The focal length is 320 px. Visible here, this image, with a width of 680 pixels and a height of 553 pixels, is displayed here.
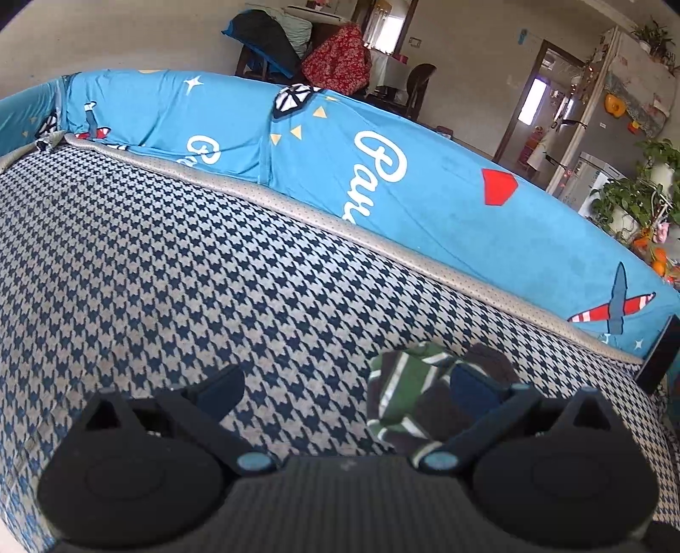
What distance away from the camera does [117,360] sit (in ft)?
0.743

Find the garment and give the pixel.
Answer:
(408, 383)

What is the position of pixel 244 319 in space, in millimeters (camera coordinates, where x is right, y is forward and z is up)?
(-102, 302, -26)

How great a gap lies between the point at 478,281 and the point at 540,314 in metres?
0.120

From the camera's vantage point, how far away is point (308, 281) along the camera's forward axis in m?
0.357

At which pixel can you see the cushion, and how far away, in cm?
(170,255), 33.1 cm

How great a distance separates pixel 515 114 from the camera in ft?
10.411

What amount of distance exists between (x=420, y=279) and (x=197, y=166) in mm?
407

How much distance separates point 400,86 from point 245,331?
7.915 feet

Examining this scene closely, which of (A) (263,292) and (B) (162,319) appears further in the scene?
(A) (263,292)

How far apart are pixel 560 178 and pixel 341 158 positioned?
6.790ft

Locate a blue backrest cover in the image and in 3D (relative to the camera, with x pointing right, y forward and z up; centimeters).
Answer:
(382,170), at (5.0, 42.2, 17.4)

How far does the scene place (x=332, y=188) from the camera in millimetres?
445

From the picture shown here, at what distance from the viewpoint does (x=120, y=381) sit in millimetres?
216

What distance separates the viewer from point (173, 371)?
241mm

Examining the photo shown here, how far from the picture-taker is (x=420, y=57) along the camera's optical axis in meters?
3.192

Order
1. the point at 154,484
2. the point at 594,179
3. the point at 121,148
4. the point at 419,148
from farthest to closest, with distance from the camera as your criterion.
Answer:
the point at 594,179 > the point at 121,148 > the point at 419,148 > the point at 154,484

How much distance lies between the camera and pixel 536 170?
226.0 cm

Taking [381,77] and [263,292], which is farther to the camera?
[381,77]

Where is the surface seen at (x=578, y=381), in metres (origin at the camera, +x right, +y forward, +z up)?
(0.330, 0.352, -0.125)
